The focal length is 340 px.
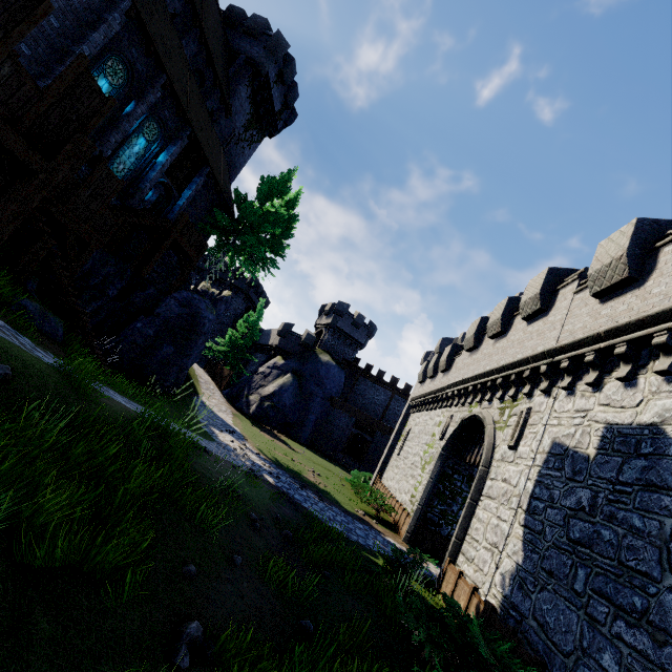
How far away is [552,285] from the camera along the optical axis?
12625 mm

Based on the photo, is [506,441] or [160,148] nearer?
[506,441]

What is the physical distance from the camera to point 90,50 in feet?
42.5

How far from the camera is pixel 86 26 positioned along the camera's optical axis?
506 inches

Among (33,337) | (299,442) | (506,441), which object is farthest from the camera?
(299,442)

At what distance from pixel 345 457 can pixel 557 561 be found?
28.5 m

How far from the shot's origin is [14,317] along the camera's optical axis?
7.90 meters

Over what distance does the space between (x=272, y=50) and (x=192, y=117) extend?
520 inches

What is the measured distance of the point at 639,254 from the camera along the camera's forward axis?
336 inches

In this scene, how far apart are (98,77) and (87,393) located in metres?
15.7

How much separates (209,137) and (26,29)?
18.2m

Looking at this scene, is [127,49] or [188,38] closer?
[127,49]

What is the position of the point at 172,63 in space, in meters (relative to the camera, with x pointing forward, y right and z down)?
(16.92, -8.22, -13.72)

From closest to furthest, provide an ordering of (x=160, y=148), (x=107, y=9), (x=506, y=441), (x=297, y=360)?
(x=506, y=441), (x=107, y=9), (x=160, y=148), (x=297, y=360)

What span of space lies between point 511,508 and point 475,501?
6.94 ft

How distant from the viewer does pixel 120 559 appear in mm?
3600

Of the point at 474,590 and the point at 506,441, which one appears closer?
the point at 474,590

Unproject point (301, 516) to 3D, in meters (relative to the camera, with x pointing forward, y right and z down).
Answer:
(11.13, -1.13, 5.97)

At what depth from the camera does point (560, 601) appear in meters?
6.75

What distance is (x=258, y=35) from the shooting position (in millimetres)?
27031

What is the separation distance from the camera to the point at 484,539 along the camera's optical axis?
1012cm

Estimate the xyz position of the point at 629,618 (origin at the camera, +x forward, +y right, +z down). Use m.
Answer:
(5.41, 4.73, 4.56)

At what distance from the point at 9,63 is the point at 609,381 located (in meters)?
14.3
